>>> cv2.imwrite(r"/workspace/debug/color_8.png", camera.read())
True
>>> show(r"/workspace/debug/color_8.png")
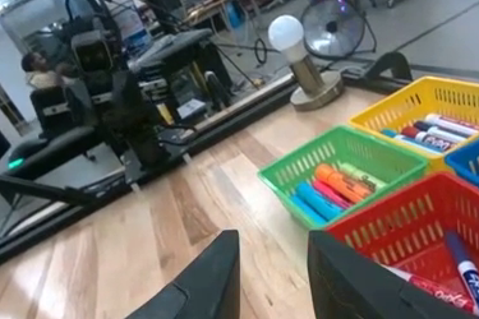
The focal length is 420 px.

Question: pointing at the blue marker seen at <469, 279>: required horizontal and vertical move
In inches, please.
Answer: Move 5.7 inches right and 4.2 inches down to align with the blue marker seen at <469, 279>.

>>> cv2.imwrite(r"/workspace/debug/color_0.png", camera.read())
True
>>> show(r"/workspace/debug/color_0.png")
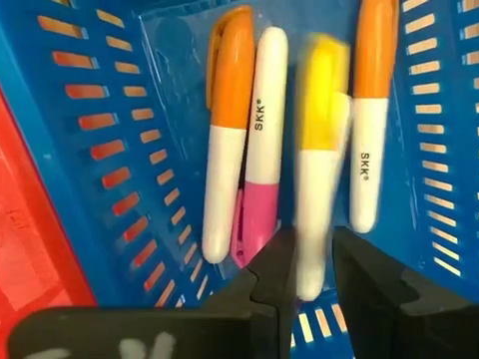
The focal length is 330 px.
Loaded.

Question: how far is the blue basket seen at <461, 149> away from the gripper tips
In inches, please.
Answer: The blue basket seen at <461, 149> is 2.2 inches away.

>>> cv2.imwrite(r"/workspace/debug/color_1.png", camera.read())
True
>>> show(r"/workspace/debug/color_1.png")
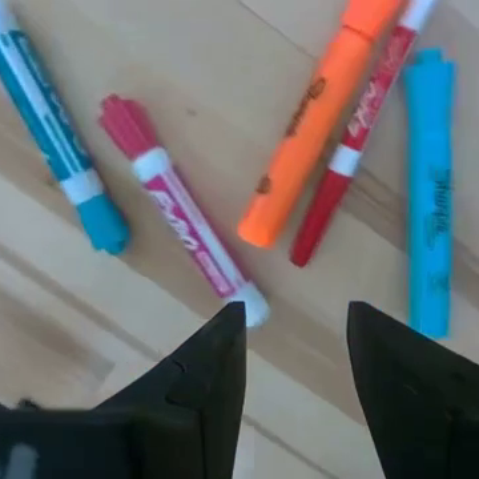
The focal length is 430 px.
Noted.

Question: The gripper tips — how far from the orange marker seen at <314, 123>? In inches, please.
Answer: roughly 3.5 inches

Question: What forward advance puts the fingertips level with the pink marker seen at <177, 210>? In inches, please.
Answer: 3.4 inches.

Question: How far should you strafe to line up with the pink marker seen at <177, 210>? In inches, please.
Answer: 1.8 inches left, approximately.

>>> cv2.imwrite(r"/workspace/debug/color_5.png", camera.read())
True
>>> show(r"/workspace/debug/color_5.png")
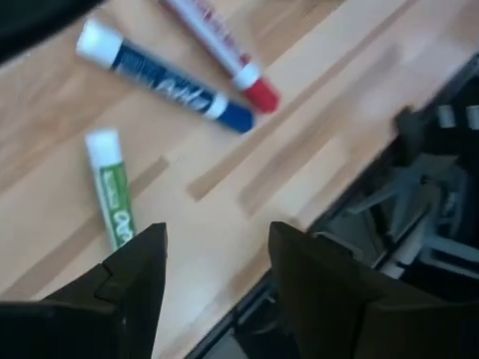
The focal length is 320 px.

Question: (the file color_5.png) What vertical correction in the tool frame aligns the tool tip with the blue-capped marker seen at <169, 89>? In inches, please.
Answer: Shift 1.7 inches up to line up.

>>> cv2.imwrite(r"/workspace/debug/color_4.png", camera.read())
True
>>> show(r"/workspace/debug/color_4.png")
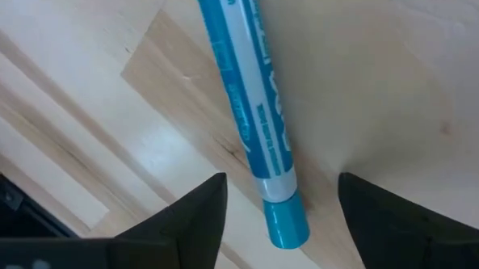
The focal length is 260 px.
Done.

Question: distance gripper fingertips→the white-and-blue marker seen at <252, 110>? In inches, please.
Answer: About 1.6 inches straight-line.

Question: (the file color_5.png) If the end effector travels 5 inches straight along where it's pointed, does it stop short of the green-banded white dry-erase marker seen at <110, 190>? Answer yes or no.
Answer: no

